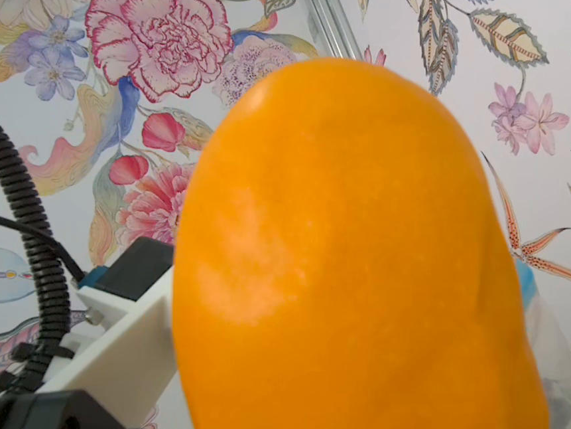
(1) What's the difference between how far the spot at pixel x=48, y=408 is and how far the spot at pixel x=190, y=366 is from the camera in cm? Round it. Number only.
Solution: 5
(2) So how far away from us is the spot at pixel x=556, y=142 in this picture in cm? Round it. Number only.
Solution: 40
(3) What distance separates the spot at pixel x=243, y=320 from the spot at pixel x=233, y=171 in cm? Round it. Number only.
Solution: 2
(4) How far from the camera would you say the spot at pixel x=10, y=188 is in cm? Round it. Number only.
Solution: 20
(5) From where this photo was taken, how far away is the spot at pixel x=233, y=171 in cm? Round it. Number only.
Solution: 7
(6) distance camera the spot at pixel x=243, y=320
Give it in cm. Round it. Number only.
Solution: 7
